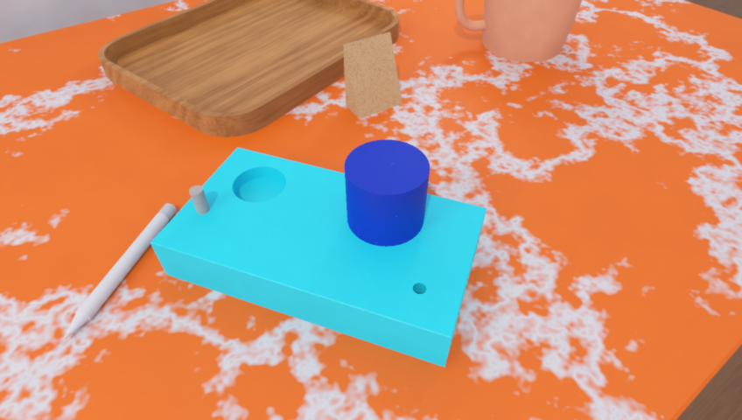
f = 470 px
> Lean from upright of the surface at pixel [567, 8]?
3 degrees
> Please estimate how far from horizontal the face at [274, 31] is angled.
0 degrees
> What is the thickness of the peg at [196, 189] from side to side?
0.8 cm
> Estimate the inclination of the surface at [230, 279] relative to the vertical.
0 degrees
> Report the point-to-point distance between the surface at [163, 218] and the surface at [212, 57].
23.4 cm
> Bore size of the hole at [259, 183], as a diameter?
3.4 cm
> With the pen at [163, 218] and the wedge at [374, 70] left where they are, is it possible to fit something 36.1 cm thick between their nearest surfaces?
No
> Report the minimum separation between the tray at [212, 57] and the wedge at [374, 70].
3.4 cm
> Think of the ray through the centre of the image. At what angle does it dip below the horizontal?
45 degrees
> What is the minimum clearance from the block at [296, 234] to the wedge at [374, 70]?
10.3 cm
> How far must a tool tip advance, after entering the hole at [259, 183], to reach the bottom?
0.9 cm
